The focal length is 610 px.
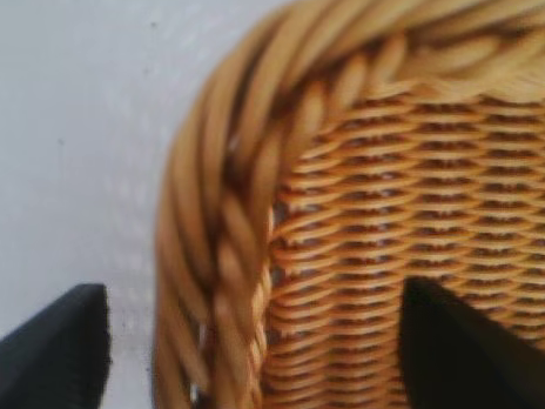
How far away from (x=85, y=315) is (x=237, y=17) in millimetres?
96

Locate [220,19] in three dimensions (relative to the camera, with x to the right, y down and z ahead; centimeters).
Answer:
(-1.4, -5.1, 16.6)

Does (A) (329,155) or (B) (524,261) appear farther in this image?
(B) (524,261)

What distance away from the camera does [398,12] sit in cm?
15.7

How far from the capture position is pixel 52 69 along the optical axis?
160 mm

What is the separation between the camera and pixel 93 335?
11.1 cm

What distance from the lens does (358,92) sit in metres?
0.160

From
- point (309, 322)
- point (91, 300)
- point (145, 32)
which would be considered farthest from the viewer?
point (309, 322)

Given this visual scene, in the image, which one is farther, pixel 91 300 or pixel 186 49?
pixel 186 49

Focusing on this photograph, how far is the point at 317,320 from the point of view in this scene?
186 millimetres

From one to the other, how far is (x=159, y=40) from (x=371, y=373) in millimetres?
123

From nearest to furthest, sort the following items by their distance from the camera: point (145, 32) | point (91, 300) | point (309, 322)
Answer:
point (91, 300) < point (145, 32) < point (309, 322)

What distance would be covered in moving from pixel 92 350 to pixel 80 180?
7.3 cm

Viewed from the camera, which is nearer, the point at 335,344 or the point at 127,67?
the point at 127,67

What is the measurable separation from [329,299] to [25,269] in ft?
0.297

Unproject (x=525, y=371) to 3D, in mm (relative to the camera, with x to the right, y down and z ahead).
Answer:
(34, 23, 83)

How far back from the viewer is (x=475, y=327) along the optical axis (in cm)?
9.8

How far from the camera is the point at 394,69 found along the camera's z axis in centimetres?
15.9

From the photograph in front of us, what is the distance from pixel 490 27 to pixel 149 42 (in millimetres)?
91

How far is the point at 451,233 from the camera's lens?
188mm

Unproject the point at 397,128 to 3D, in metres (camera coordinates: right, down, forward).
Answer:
(0.035, -0.021, 0.170)

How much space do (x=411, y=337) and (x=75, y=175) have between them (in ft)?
0.342

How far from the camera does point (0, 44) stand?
0.154m
